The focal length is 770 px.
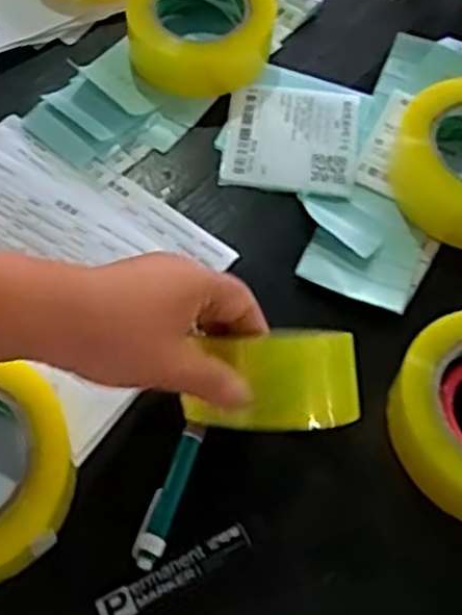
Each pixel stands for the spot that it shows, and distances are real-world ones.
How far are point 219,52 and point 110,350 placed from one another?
1.135 ft

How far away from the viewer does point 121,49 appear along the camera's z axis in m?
0.675

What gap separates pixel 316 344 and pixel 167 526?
0.144 meters

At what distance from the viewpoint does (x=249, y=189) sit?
2.057 feet

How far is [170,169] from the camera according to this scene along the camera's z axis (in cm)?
63.3

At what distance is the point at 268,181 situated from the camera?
0.629 metres

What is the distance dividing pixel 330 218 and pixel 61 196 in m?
0.212

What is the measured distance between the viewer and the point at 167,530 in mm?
497

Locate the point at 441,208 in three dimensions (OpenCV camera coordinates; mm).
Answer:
(156, -78, 604)

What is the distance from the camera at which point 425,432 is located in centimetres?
49.5

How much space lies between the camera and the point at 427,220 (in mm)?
613

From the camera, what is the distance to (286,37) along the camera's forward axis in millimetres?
702

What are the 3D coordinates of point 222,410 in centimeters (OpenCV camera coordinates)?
(-0.7, 5.3, 44.6)

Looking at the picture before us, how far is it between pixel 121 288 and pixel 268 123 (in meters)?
0.313

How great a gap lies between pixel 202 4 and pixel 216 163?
0.590 ft

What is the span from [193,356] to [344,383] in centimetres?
9.8

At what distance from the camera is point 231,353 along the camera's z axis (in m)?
0.450

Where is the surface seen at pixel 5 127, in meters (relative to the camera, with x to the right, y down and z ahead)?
(-0.193, -0.154, 0.630)
